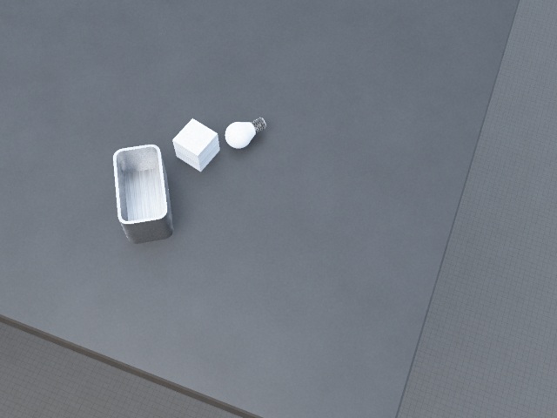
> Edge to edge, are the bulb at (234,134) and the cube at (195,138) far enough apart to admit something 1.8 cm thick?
No
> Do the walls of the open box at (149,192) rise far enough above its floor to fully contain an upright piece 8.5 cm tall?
No
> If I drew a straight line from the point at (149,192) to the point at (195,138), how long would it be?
7.2 cm
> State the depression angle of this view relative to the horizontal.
62 deg
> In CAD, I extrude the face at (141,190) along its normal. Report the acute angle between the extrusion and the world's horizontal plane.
90 deg
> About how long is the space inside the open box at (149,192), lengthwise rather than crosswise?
7.8 cm
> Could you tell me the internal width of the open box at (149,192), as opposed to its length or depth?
4.0 cm
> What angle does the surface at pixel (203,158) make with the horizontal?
90 deg
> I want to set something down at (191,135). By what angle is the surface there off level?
0 deg
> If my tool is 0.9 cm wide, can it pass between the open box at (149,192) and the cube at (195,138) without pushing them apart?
Yes
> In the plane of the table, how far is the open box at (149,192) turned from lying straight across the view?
80 deg
